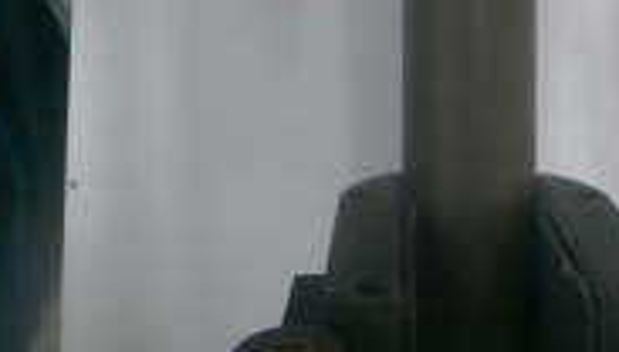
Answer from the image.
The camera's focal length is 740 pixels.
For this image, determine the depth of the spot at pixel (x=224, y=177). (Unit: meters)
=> Approx. 0.184 m.
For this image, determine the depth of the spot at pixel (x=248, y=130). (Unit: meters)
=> Approx. 0.184 m.
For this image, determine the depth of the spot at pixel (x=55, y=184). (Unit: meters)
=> Approx. 0.280 m.
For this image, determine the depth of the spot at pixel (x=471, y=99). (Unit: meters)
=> Approx. 0.081 m.
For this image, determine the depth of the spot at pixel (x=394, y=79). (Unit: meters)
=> Approx. 0.177 m.
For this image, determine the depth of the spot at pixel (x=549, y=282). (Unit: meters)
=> Approx. 0.076 m.
